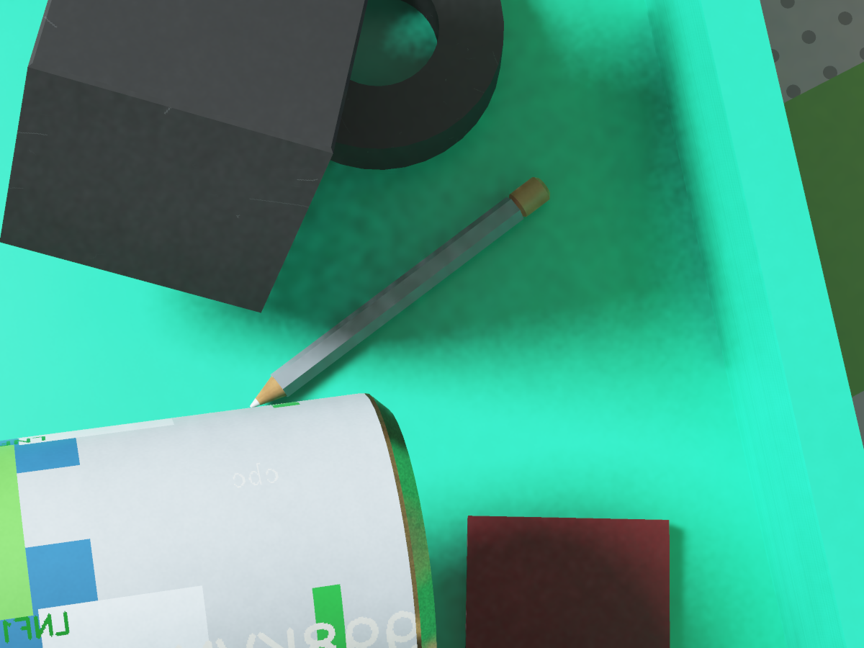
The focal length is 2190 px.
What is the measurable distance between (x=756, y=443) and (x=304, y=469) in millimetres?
139

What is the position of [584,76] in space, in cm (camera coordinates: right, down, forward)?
(4.1, -6.7, 58.9)

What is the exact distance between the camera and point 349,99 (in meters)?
0.567

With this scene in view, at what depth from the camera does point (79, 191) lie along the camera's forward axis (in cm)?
49.4

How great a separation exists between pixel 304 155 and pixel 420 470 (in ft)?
0.426

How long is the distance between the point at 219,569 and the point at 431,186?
0.543 ft

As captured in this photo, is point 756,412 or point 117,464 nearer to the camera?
point 117,464

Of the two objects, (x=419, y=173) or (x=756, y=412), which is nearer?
(x=756, y=412)

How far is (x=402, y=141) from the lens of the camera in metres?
0.565

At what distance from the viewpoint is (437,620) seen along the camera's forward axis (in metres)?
0.557

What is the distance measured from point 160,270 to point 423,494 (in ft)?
0.307

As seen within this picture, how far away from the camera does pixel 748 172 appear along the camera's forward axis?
509mm

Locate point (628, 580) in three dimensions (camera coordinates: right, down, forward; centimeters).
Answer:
(5.0, 6.5, 55.4)

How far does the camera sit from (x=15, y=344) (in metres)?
0.572

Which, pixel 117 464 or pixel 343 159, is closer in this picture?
pixel 117 464

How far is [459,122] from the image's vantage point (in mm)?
568

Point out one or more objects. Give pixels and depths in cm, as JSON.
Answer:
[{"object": "pencil", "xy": [404, 291], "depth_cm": 56.9}]

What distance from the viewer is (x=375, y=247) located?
57.8cm
